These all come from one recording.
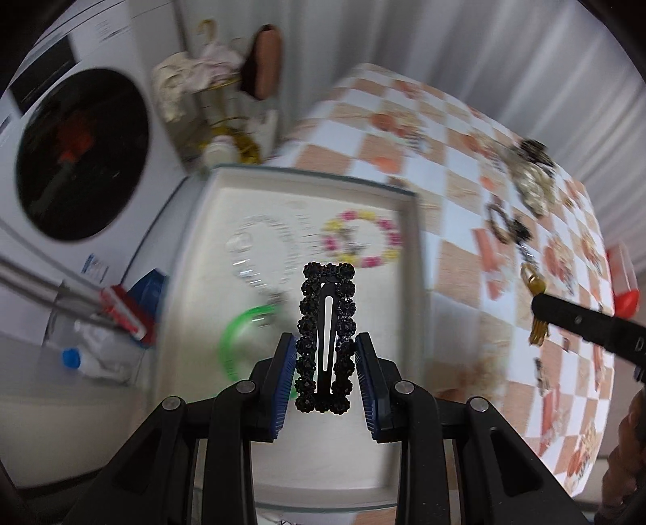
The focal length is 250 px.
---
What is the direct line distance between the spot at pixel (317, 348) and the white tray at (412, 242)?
15.3 cm

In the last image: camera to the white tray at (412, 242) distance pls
23.0 cm

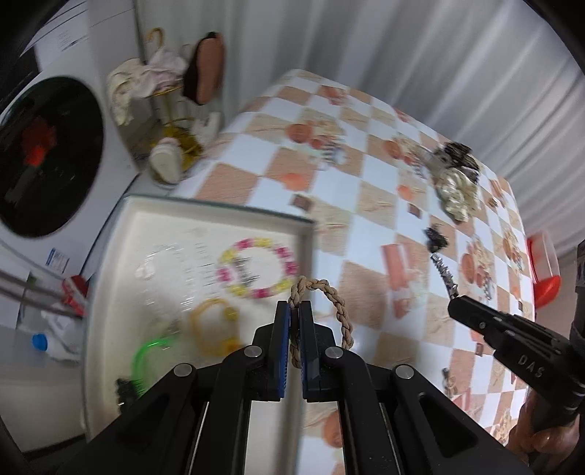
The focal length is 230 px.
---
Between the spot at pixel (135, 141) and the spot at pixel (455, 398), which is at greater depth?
the spot at pixel (135, 141)

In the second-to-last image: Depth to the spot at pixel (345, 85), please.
36.7 cm

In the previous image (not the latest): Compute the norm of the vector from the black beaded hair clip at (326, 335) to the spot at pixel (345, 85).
45.7 cm

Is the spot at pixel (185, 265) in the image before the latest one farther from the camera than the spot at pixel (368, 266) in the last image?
no

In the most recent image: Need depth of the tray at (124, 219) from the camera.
19.7 cm

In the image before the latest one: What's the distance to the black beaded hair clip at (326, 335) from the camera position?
12.5 cm

